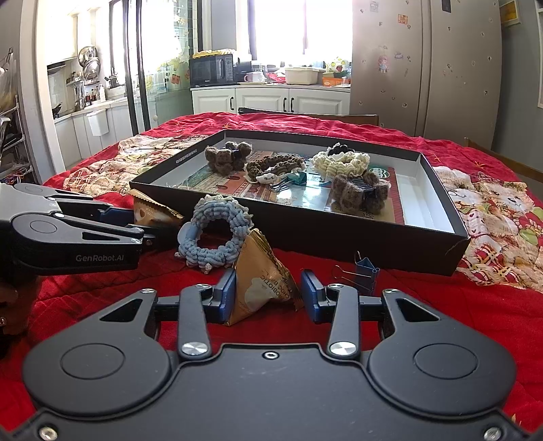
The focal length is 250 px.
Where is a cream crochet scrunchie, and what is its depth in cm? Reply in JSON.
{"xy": [351, 164], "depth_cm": 25.6}
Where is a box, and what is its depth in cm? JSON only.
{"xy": [427, 237], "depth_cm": 15.7}
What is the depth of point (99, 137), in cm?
249.5
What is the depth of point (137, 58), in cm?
143.3
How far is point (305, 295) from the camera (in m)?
0.11
